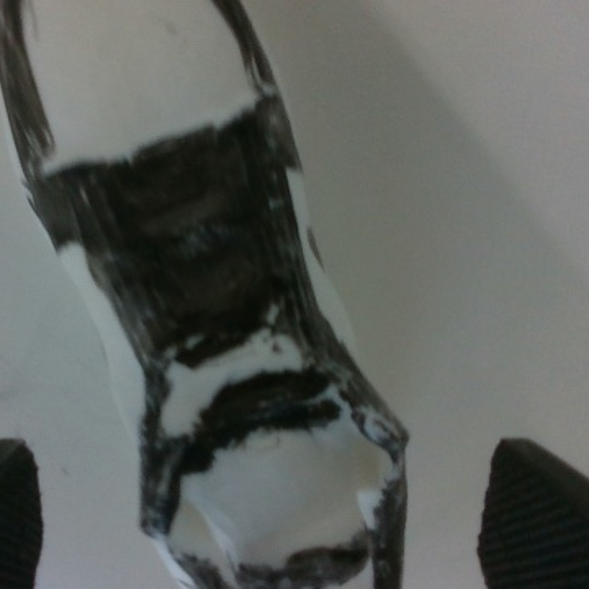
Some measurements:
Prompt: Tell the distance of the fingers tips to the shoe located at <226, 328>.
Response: ~2.9 cm

